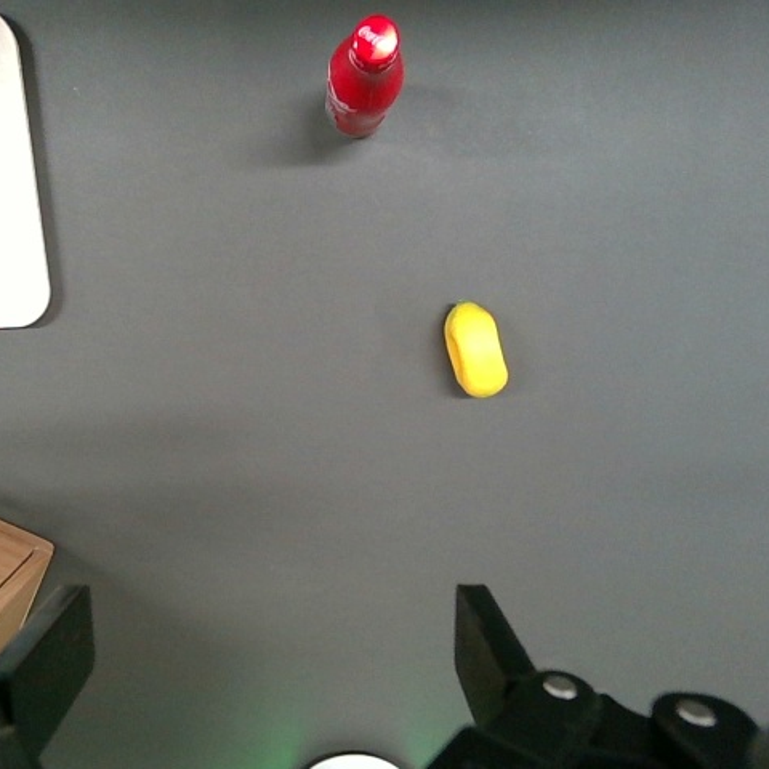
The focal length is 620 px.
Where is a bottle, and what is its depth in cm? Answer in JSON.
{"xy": [367, 68], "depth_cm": 36.4}
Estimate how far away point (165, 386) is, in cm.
58.1
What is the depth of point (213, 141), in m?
0.53
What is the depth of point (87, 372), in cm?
57.9
